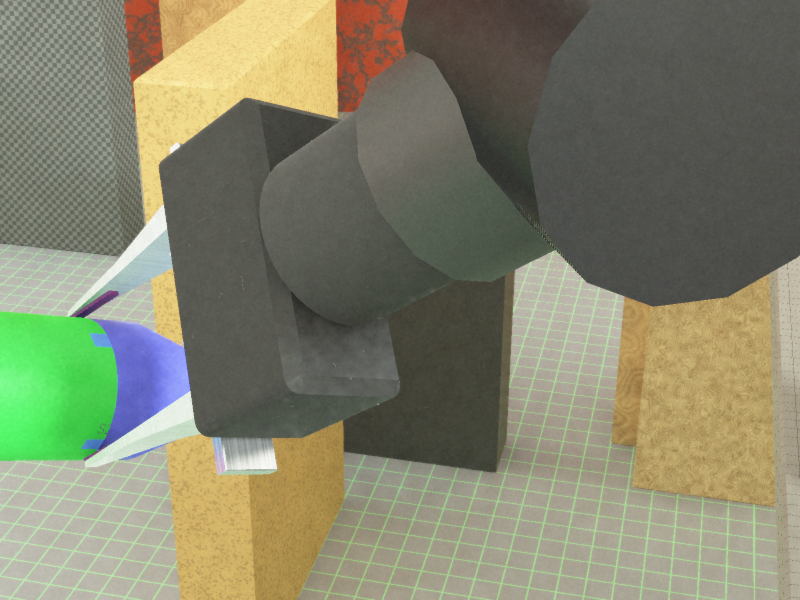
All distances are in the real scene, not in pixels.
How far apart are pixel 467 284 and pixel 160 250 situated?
58.41 inches

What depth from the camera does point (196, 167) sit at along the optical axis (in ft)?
1.500

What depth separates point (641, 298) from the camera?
33.0 centimetres

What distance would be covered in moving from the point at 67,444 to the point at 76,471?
165.8cm

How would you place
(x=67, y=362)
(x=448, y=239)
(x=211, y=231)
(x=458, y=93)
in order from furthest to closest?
(x=67, y=362), (x=211, y=231), (x=448, y=239), (x=458, y=93)

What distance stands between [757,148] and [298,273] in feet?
0.504

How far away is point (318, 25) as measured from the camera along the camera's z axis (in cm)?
163.0

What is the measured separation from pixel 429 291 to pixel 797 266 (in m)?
0.661

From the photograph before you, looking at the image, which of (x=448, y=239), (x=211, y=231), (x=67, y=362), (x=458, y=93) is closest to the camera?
(x=458, y=93)

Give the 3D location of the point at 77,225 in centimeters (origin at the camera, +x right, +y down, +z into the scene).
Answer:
(-70.4, -16.3, 284.2)

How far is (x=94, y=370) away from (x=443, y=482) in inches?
63.29

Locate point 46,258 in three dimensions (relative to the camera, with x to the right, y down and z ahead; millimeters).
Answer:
(-773, -91, 2846)

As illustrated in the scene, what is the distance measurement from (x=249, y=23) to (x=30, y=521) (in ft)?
2.932

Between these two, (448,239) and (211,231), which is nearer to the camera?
(448,239)

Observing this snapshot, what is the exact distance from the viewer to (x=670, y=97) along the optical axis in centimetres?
30.7

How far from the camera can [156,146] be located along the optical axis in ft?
4.545

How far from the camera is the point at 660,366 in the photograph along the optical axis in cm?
197.5

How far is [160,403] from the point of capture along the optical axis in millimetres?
544

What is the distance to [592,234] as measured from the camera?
31.7 cm

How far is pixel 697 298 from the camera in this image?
1.099 ft

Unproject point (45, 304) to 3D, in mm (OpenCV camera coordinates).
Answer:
(-721, 9, 2650)
